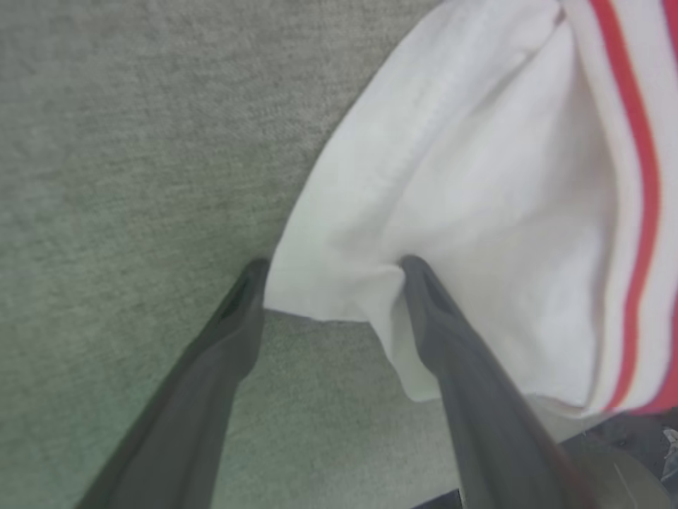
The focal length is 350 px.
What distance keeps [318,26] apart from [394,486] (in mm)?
150

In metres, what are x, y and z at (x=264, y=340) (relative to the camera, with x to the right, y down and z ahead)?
(-0.021, 0.024, 0.100)

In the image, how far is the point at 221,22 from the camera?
7.7 centimetres

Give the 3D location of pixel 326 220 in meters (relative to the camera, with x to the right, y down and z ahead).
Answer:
(-0.003, -0.009, 0.090)

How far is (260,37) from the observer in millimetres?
79

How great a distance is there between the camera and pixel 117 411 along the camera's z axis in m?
0.10

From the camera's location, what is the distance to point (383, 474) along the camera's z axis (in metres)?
0.12

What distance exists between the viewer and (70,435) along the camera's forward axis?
3.78 inches

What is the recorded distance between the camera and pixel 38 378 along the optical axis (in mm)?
90

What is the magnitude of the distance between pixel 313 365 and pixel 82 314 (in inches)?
2.45

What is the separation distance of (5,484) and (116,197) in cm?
9.0

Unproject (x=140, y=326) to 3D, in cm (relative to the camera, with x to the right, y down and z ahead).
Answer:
(-5.1, 1.9, 9.2)

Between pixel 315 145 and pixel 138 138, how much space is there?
0.04 metres

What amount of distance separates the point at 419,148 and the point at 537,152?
0.04m

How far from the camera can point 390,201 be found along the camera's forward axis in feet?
0.31

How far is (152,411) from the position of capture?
62 mm

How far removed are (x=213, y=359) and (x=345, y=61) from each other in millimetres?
75

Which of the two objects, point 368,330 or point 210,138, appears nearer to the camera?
point 210,138

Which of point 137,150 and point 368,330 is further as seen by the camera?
point 368,330

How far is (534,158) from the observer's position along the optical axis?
0.10 meters

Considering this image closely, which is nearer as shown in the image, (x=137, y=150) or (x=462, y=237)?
(x=137, y=150)
